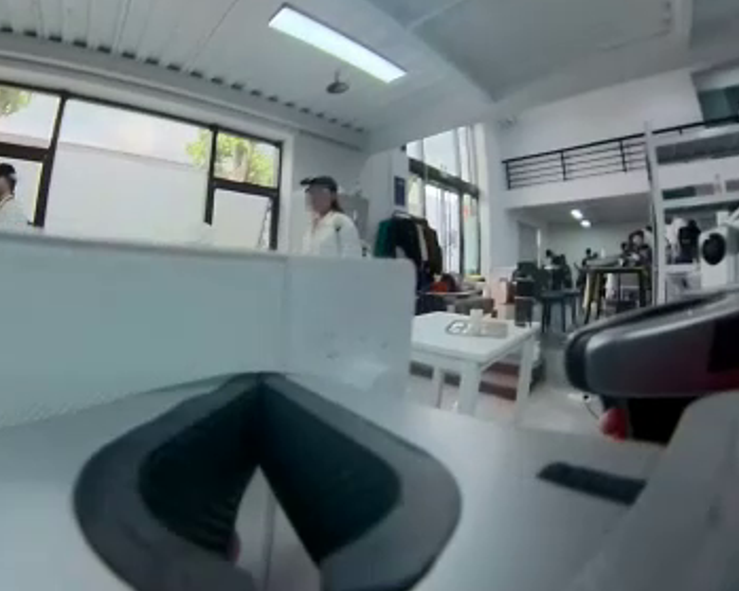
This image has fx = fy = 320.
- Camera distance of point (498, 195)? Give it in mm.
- around 5248 millimetres
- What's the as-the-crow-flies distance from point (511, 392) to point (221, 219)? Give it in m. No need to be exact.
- around 3.26 metres
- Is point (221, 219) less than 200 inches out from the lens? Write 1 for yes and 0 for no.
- 1
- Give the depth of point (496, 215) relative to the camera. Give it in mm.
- around 5247 millimetres
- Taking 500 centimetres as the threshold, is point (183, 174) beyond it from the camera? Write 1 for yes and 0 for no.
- 0
